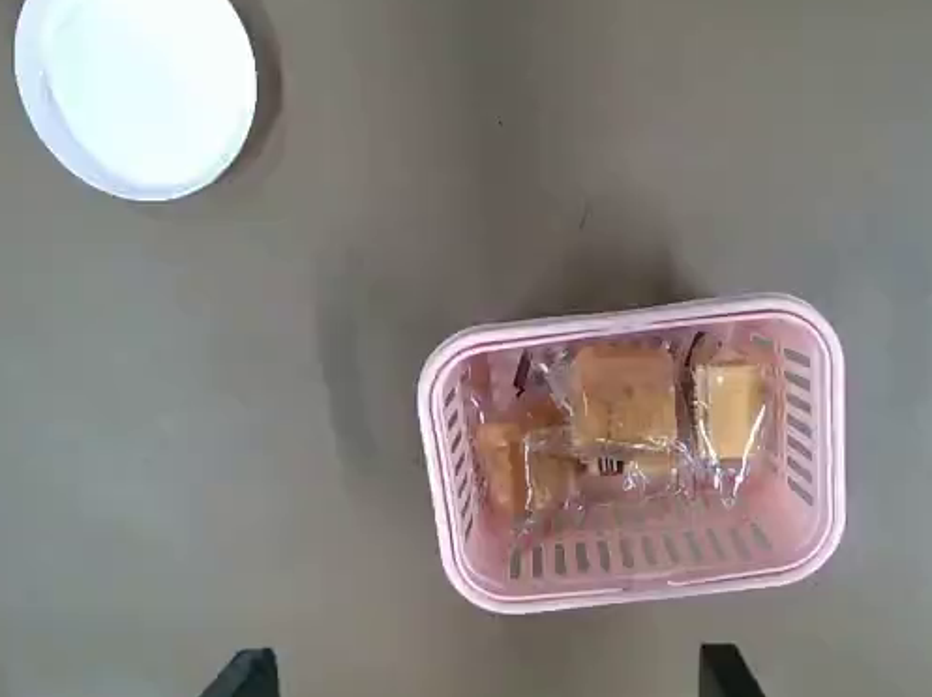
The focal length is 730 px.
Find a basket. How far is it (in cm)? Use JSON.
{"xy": [494, 561], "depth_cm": 53.8}
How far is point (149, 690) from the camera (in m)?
0.693
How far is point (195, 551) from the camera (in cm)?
65.8
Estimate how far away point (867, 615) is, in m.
0.662
